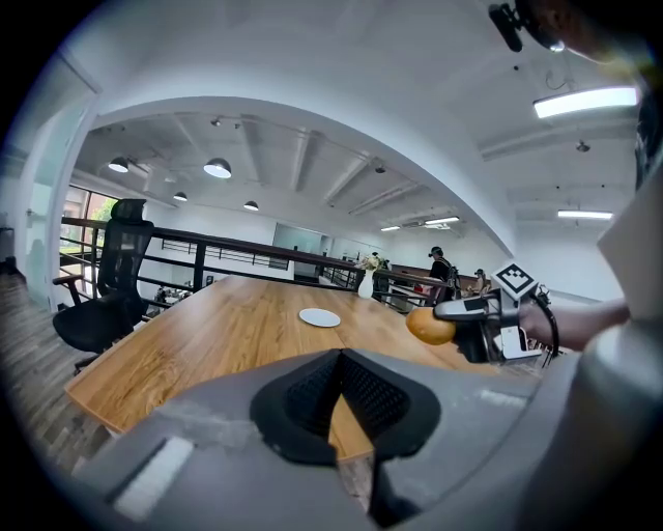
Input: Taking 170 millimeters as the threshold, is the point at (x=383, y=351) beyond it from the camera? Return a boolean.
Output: true
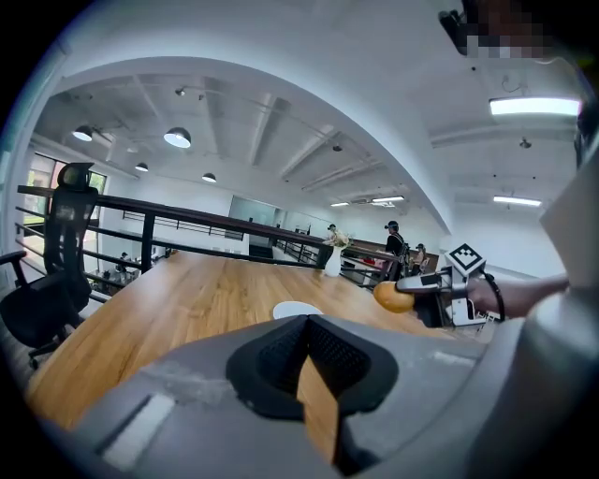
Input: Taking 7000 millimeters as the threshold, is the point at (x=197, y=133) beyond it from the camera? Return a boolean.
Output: false
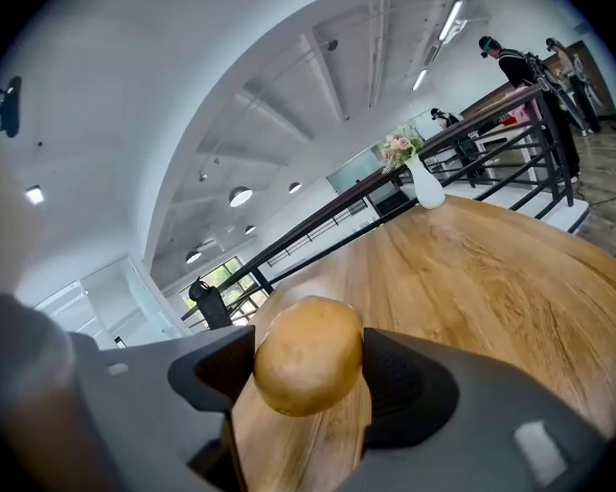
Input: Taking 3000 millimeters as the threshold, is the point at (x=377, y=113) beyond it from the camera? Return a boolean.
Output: true
